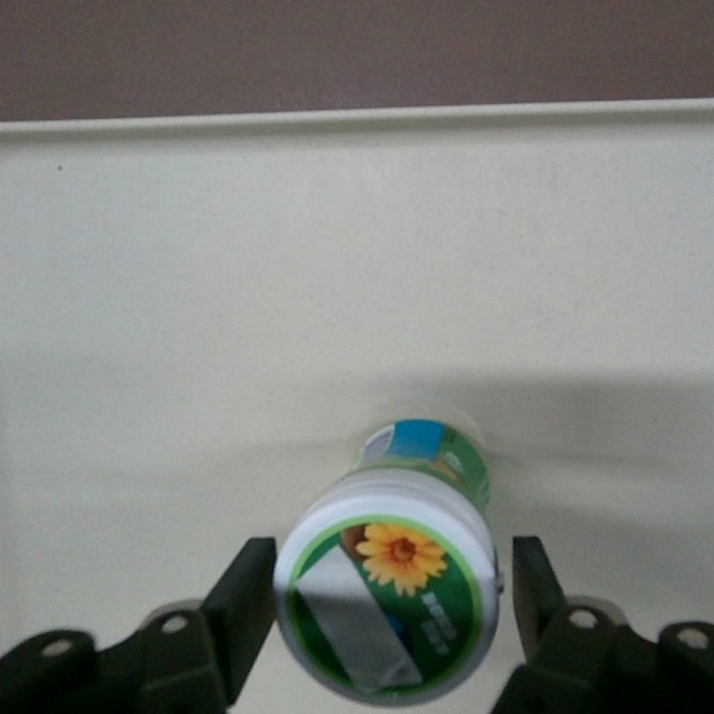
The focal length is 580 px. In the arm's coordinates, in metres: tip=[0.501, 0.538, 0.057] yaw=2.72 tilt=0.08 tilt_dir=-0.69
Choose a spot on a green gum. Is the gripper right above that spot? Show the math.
Green gum: at (387, 595)
Going straight down, the gripper lands at: (396, 554)
Error right in the image: about 0.001 m
Error up in the image: about 0.002 m
Image right, in the arm's axes = (cos(yaw), sin(yaw)) = (cos(2.72), sin(2.72)) = (-0.912, 0.409)
Image up, in the arm's axes = (-sin(yaw), cos(yaw)) = (-0.409, -0.912)
Move = error right * image right + error up * image up = 0.001 * (-0.912, 0.409) + 0.002 * (-0.409, -0.912) = (-0.002, -0.001) m
Target = tip + move = (0.501, 0.538) + (-0.002, -0.001) = (0.499, 0.537) m
Distance to move = sqrt((-0.002)^2 + (-0.001)^2) = 0.002 m
Lined up (within 0.02 m)? 0.002 < 0.02, so yes
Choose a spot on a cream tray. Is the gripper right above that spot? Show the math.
Cream tray: at (693, 298)
Going straight down, the gripper lands at: (396, 554)
Error right in the image: about 0.098 m
Error up in the image: about 0.068 m
Image right, in the arm's axes = (cos(yaw), sin(yaw)) = (cos(2.72), sin(2.72)) = (-0.912, 0.409)
Image up, in the arm's axes = (-sin(yaw), cos(yaw)) = (-0.409, -0.912)
Move = error right * image right + error up * image up = 0.098 * (-0.912, 0.409) + 0.068 * (-0.409, -0.912) = (-0.117, -0.022) m
Target = tip + move = (0.501, 0.538) + (-0.117, -0.022) = (0.384, 0.516) m
Distance to move = sqrt((-0.117)^2 + (-0.022)^2) = 0.119 m
Lined up (within 0.02 m)? 0.119 >= 0.02, so no
